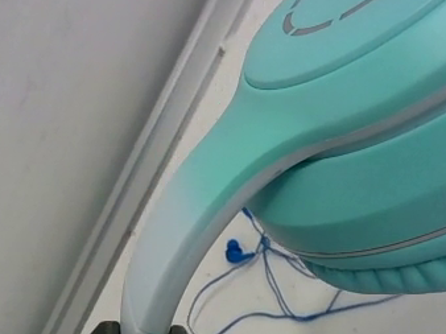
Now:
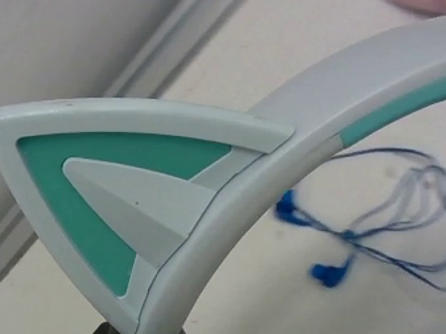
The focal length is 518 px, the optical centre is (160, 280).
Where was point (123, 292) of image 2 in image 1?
moved
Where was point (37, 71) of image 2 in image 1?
[54, 185]
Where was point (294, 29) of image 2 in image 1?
hidden
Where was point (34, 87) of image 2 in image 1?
[54, 198]
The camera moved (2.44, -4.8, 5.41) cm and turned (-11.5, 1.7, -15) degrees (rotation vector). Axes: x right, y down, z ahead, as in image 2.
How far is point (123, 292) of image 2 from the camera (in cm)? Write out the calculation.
In image 1: it moved, so can't triangulate
Depth by eye ≈ 10.8 cm
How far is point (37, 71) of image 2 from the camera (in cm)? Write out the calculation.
In image 1: (54, 185)
Lens distortion: small
With the camera's turn undone = (54, 185) rotated by (11.5, -1.7, 15) degrees = (75, 43)
Disparity in x = 75 − 37 = 38 px
Pixels from centre = 75 − 160 = -85 px
Depth = (focal length × move right − pixels from centre × move ahead) / disparity = (518 × 2.44 − (-85) × 5.41) / 38 = (1263.92 − (-459.85)) / 38 = 1723.77 / 38 = 45.4 cm
